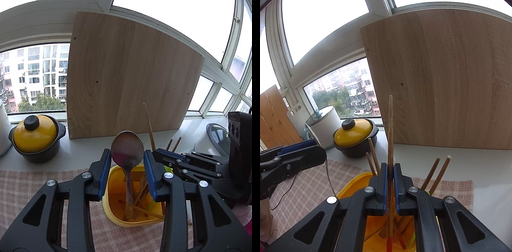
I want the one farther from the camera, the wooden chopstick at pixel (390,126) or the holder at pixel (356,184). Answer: the holder
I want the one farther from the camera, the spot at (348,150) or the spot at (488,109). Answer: the spot at (348,150)
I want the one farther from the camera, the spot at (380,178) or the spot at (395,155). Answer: the spot at (395,155)
